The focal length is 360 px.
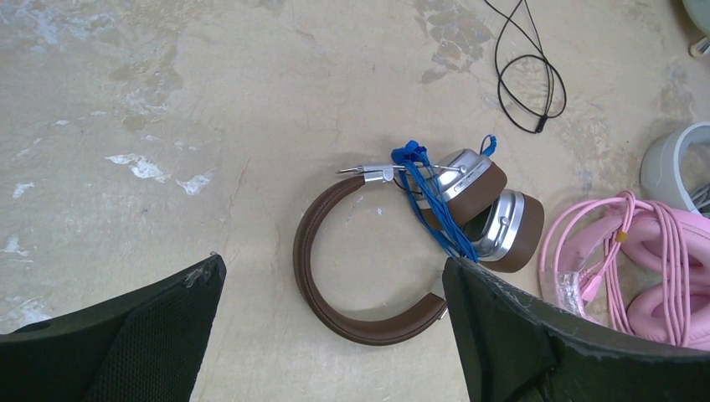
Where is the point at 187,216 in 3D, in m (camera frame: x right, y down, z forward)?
(-0.132, 0.009, 0.274)

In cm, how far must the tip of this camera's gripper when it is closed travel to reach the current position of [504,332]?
6.9

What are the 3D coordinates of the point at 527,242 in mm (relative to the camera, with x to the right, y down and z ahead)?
(142, 32, 304)

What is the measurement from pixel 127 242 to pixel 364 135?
210 millimetres

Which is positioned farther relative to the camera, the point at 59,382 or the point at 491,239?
the point at 491,239

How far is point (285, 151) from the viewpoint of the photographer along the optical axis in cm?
30.6

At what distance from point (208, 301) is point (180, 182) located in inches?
6.84

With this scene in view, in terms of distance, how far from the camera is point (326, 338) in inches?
11.98

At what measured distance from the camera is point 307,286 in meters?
0.286

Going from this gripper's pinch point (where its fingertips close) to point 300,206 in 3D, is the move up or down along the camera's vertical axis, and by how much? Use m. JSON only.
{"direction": "up", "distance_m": 0.023}

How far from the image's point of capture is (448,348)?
34.7 cm

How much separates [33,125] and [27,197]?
5.0cm

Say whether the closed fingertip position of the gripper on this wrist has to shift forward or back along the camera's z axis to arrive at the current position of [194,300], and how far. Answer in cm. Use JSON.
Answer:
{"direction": "back", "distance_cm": 2.9}

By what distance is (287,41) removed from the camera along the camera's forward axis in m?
0.315

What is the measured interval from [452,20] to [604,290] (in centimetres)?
36.2

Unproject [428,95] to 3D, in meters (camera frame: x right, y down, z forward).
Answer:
(0.069, -0.111, 0.364)

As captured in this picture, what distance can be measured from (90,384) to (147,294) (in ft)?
0.092

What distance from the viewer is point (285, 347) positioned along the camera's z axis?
0.292m

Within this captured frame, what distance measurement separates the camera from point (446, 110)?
0.370 m

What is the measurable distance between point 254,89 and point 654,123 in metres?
0.536

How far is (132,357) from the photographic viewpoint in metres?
0.087

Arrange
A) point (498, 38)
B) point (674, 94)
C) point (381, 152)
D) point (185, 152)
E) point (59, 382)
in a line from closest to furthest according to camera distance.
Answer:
point (59, 382), point (185, 152), point (381, 152), point (498, 38), point (674, 94)

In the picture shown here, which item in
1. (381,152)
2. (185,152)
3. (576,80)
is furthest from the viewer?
(576,80)

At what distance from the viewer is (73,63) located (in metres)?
0.256

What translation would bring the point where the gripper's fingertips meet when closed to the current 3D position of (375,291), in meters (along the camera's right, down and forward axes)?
(0.021, 0.054, 0.176)

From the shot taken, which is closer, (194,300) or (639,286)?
(194,300)
